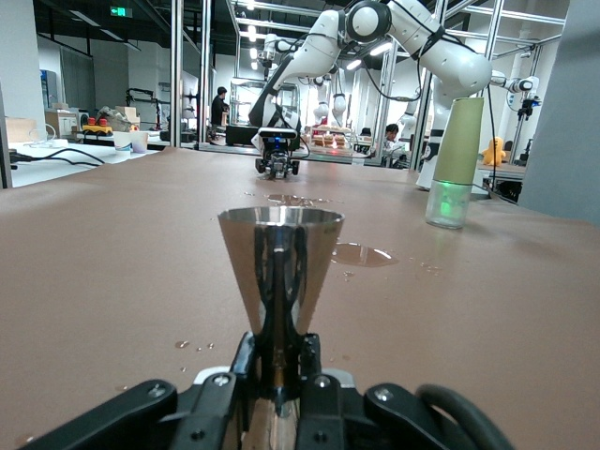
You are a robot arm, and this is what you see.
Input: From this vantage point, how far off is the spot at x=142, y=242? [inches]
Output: 17.3 in
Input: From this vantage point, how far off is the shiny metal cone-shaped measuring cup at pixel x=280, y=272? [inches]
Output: 4.6 in
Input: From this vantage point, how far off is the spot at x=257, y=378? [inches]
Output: 5.7 in
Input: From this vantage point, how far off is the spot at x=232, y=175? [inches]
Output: 41.3 in
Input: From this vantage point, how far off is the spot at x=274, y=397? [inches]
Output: 5.3 in
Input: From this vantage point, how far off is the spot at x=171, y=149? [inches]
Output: 63.4 in
